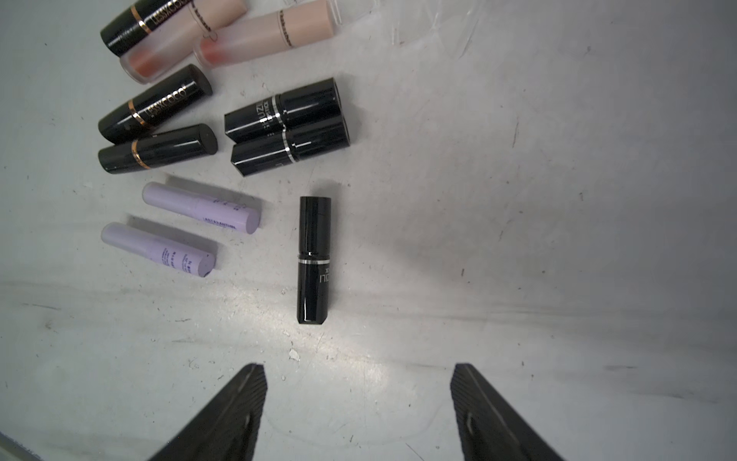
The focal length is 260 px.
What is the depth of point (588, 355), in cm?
15.8
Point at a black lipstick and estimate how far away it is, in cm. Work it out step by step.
Position in the image: (313, 277)
Endpoints: (298, 260), (329, 260)
Apparent span = 329 - 298 = 31 px
Actual span ≈ 2.0 cm
Depth = focal length · actual span / apparent span = 260 · 2.0 / 31 = 16.8 cm
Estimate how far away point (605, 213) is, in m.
0.15
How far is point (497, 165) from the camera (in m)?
0.16
